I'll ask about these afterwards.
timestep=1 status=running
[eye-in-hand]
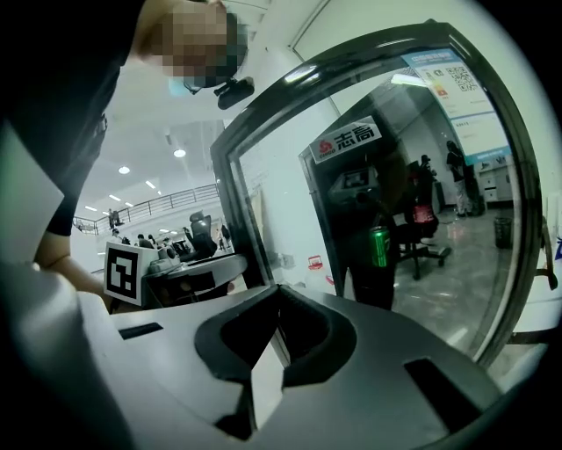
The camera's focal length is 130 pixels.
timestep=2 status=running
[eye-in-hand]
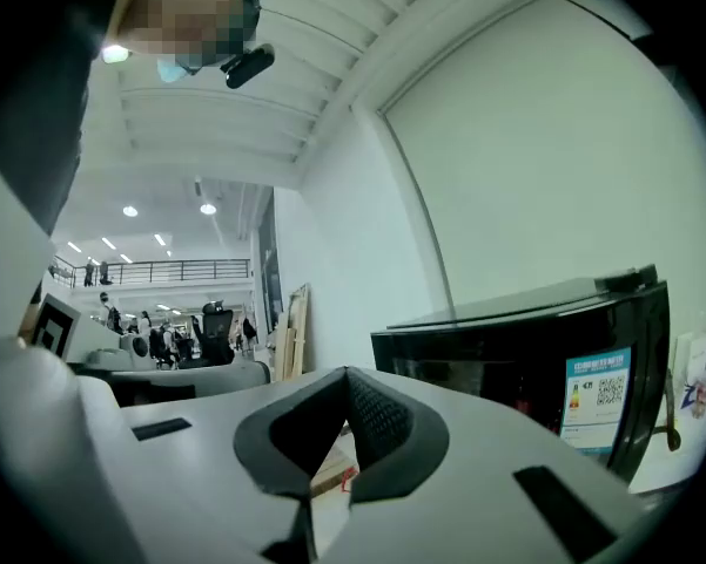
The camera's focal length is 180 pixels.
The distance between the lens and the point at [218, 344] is 5.3 ft.
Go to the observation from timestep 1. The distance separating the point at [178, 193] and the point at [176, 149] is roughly 7.5 ft.
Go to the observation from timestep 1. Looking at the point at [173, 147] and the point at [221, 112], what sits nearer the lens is the point at [221, 112].
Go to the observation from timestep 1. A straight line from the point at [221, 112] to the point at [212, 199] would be 19.3 ft long.
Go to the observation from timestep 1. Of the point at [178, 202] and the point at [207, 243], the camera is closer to the point at [207, 243].
